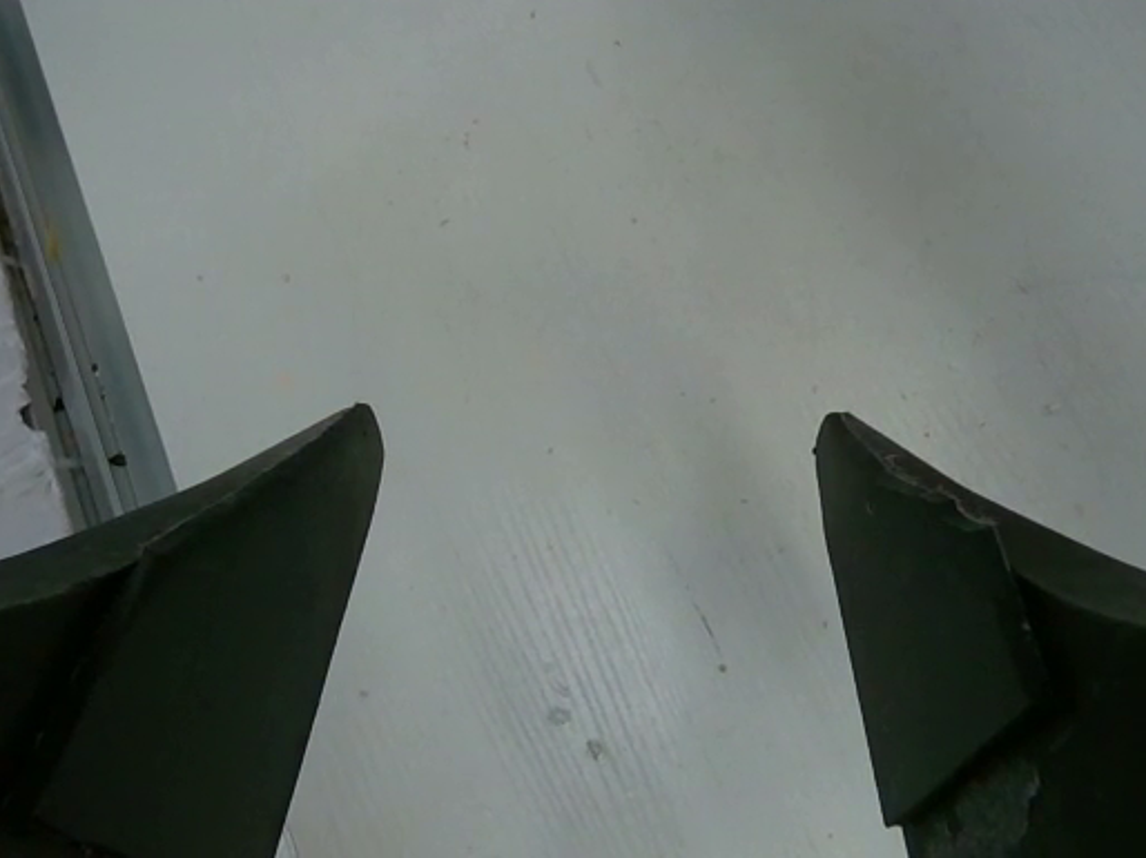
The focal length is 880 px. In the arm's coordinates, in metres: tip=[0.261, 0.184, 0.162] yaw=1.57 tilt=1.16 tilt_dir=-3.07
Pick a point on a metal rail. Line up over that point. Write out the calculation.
Metal rail: at (32, 301)
Spot straight below the gripper: (685, 502)
Gap right in the image ≈ -0.273 m
Gap up in the image ≈ 0.083 m
Image right, in the arm's axes = (cos(yaw), sin(yaw)) = (cos(1.57), sin(1.57)) = (0.001, 1.000)
Image up, in the arm's axes = (-sin(yaw), cos(yaw)) = (-1.000, 0.001)
Move = gap right × image right + gap up × image up = -0.273 × (0.001, 1.000) + 0.083 × (-1.000, 0.001) = (-0.083, -0.273) m
New position = tip + move = (0.261, 0.184) + (-0.083, -0.273) = (0.178, -0.089) m
Distance to move = √((-0.083)² + (-0.273)²) = 0.285 m
Lined up before the move (within 0.02 m)? 0.285 ≥ 0.02, so no
